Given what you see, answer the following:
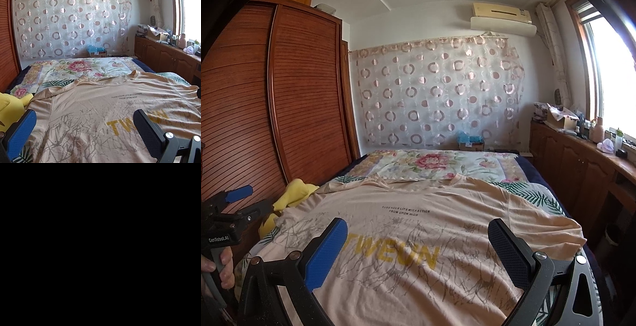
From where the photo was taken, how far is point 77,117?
0.955ft

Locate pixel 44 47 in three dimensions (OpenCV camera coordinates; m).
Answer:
(-1.017, -0.625, 1.884)

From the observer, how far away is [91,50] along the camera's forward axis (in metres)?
1.997

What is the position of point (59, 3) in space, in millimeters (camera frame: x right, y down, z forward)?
(-671, -1363, 1591)

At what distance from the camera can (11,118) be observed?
39.0 cm

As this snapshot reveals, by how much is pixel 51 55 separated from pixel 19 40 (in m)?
0.719

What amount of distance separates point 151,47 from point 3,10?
2146 mm

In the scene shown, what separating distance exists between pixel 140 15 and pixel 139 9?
5.37 inches

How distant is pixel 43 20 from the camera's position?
1.650 meters

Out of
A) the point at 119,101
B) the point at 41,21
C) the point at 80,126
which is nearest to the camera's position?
the point at 80,126

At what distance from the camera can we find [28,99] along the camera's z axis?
580 millimetres

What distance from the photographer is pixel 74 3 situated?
165.8cm

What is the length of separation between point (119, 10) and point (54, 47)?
1.427m

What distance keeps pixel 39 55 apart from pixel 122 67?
5.072 ft

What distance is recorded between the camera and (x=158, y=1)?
1632 millimetres

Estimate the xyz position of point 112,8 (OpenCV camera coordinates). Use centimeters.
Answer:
(27.9, -135.3, 185.6)

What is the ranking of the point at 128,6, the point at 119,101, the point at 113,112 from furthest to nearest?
the point at 128,6 → the point at 119,101 → the point at 113,112

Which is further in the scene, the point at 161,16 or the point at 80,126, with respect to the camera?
the point at 161,16

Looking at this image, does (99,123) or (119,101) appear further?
(119,101)

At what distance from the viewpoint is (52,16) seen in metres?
1.665

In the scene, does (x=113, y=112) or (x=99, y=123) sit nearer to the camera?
(x=99, y=123)

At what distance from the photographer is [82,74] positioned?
1.124 metres

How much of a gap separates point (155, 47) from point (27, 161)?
203.4cm
